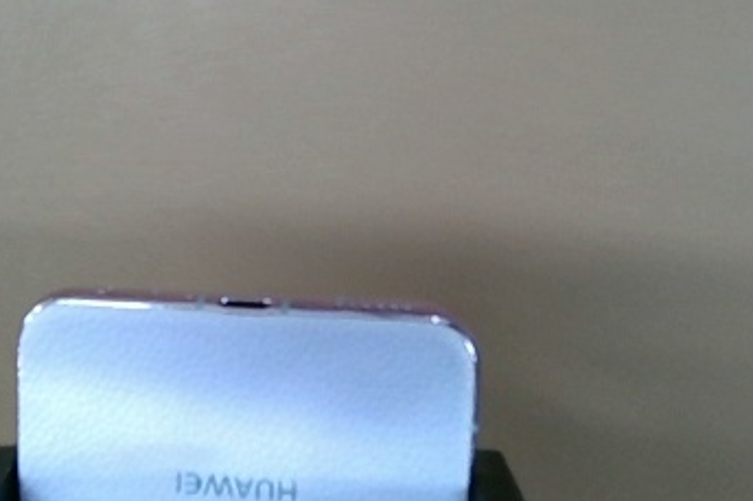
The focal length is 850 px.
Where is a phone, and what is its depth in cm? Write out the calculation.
Location: (246, 467)
Edge pixels: (20, 493), (467, 493)
Apparent size = 467 − 20 = 447 px
Physical size ≈ 7.3 cm
Depth = focal length × physical size / apparent size = 850 × 7.3 / 447 = 13.9 cm
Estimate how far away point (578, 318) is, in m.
0.24
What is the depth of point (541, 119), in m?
0.24
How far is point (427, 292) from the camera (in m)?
0.24
